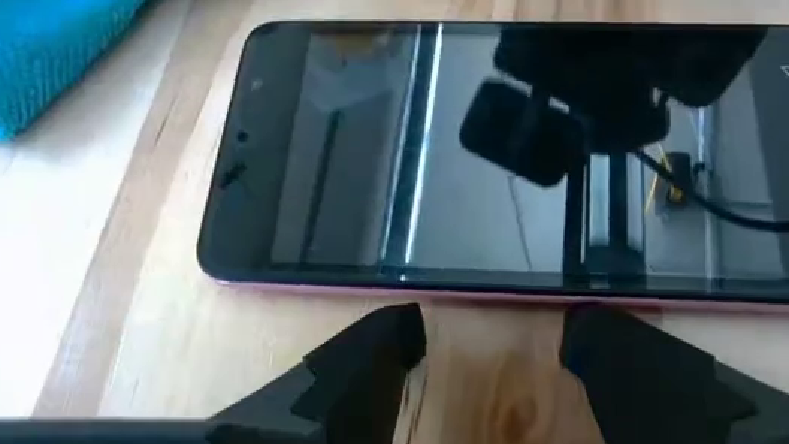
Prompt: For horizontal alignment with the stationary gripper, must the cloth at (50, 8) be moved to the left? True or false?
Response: False.

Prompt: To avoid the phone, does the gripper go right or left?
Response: Left.

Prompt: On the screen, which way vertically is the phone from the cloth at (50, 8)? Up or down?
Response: Down.

